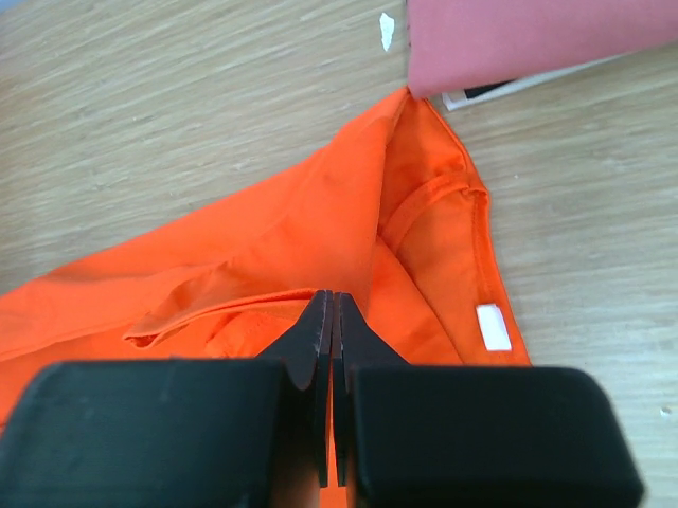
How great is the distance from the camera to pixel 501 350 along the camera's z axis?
23.9 centimetres

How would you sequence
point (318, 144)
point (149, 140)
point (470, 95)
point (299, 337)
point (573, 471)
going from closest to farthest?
point (573, 471), point (299, 337), point (470, 95), point (318, 144), point (149, 140)

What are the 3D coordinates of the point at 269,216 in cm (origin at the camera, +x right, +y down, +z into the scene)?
(-5.2, -2.7, 30.3)

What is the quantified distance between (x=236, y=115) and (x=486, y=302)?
24.0 cm

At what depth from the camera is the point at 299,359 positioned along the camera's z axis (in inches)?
3.38

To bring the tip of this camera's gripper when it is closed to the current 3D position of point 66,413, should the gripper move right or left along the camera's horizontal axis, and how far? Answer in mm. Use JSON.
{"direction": "left", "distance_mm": 19}

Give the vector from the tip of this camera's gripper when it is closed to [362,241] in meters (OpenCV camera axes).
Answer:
(0.015, -0.025, 0.086)

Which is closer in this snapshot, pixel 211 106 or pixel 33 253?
pixel 211 106

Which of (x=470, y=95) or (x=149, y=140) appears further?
(x=149, y=140)

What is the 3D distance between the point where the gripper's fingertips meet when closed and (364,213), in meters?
0.10

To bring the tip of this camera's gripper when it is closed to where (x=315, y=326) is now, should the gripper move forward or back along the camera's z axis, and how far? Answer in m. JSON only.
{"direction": "back", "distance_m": 0.042}

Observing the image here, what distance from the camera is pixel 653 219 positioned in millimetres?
226

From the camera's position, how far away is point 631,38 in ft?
0.62

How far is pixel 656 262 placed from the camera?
0.735 feet

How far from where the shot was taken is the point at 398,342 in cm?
25.5

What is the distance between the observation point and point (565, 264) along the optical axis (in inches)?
9.43

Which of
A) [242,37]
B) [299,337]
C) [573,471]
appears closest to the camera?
[573,471]

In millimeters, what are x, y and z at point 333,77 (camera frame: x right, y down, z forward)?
(-6, -131, 308)

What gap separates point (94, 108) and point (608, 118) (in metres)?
0.43

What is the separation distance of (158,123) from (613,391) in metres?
0.39

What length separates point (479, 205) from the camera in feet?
0.83

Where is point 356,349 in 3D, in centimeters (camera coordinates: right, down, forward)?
(0.4, 2.1, 9.2)

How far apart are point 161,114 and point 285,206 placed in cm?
17.0

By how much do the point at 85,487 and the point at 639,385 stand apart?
0.27 meters

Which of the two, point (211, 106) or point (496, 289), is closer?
point (496, 289)

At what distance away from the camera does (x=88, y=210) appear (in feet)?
1.27
